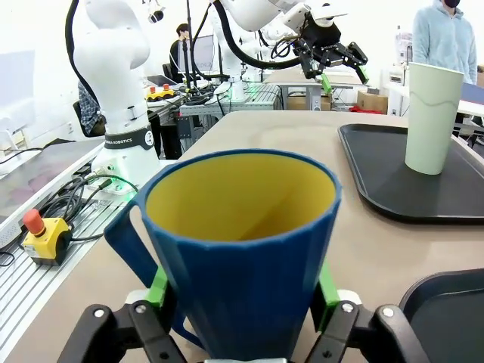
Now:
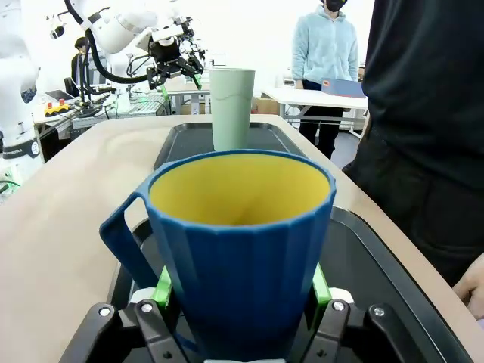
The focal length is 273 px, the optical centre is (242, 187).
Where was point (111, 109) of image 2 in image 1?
[224, 98]
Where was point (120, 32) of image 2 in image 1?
[262, 5]
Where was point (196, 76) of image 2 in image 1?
[361, 67]
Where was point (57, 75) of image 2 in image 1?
[155, 60]
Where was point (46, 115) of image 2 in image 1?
[148, 100]
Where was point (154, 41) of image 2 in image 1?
[311, 19]
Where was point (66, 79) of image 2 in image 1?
[164, 65]
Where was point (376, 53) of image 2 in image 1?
out of view
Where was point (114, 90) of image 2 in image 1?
[227, 77]
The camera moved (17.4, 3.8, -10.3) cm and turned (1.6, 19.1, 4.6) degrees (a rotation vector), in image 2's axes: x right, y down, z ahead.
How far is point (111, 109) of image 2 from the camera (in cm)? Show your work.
Same point in image 1: (224, 98)
Lens distortion: too large to triangulate
Depth by eye: about 157.0 cm
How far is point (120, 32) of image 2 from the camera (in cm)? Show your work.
Same point in image 1: (262, 5)
Lens distortion: too large to triangulate
Depth by eye: about 60.9 cm
